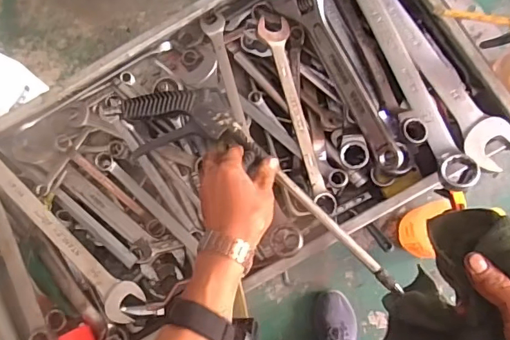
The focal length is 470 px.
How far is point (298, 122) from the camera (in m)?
0.571
